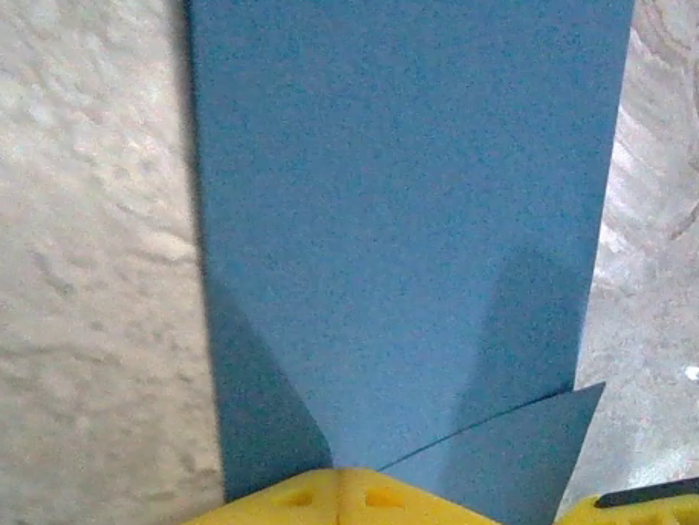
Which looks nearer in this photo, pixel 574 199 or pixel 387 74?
pixel 387 74

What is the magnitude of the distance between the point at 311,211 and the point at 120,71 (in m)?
0.030

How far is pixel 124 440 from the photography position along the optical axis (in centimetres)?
6.6

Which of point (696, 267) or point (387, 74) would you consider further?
point (696, 267)

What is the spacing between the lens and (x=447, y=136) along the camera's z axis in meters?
0.096

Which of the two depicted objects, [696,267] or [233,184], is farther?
[696,267]

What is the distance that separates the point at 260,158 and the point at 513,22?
57mm

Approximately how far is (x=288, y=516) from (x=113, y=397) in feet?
0.086

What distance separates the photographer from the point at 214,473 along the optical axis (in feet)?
0.250

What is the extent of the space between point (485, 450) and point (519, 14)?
0.276 feet

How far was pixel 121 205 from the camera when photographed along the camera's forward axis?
0.061 metres

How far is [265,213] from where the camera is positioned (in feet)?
0.239

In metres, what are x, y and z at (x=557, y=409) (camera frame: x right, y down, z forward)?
(0.050, 0.035, 0.145)

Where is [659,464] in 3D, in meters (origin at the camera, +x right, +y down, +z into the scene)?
(0.121, 0.079, 0.234)

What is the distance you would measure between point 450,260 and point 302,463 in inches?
1.64

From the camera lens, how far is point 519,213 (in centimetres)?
11.7

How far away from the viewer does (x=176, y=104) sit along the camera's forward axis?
63 millimetres

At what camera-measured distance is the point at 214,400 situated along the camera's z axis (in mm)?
74

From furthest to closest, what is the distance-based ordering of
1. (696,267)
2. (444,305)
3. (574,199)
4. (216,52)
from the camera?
(696,267)
(574,199)
(444,305)
(216,52)

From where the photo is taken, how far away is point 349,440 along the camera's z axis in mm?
94

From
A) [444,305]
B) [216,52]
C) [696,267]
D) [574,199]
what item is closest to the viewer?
[216,52]

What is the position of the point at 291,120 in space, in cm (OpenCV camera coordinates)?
(-0.7, -1.7, 7.3)

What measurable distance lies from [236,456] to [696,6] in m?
0.163
